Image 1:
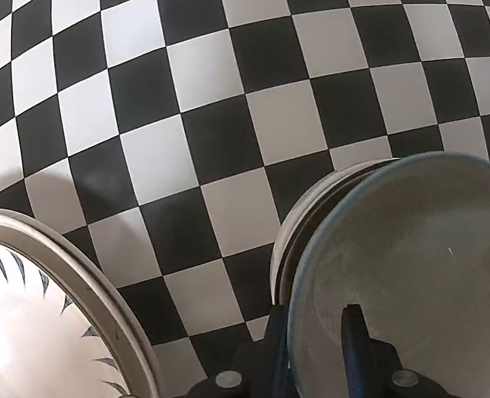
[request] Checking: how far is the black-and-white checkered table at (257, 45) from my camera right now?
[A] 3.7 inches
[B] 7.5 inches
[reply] B
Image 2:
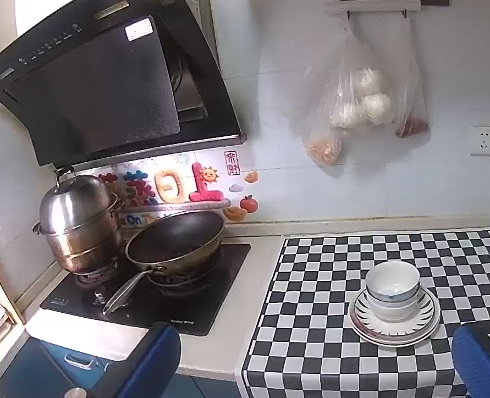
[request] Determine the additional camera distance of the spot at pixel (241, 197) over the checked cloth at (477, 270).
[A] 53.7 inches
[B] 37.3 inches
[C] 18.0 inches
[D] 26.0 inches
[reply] C
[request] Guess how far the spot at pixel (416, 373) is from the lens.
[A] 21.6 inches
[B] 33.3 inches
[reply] A
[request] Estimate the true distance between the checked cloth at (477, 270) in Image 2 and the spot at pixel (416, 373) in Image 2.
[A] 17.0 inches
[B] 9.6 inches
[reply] A
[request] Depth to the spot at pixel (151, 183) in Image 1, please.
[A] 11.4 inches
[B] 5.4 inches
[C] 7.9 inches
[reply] C
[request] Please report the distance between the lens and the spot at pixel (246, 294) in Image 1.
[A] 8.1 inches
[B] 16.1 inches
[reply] A
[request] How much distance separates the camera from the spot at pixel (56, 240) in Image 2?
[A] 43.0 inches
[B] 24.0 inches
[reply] A
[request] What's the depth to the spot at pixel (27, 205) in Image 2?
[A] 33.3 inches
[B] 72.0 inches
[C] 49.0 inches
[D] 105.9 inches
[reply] C
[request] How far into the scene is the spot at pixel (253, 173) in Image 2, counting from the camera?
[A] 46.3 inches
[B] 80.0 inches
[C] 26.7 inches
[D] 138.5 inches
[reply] A
